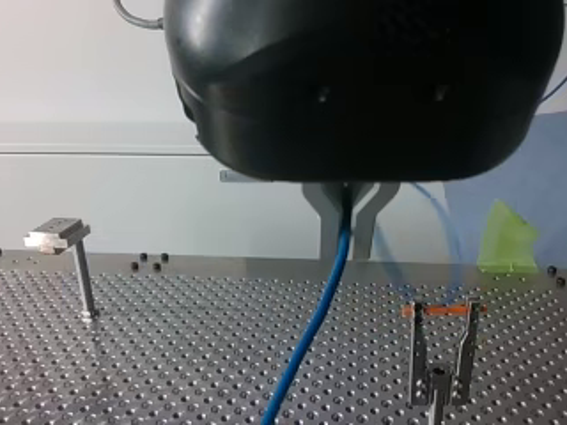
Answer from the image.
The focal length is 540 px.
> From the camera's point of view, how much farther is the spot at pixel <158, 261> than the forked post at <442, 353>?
Roughly 220 mm.
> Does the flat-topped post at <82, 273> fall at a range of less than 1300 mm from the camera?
Yes.
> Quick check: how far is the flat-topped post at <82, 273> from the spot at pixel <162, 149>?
Roughly 637 mm.
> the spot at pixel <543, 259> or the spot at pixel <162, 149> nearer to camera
The spot at pixel <543, 259>.
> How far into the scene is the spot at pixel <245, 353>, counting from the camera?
Roughly 518 mm.
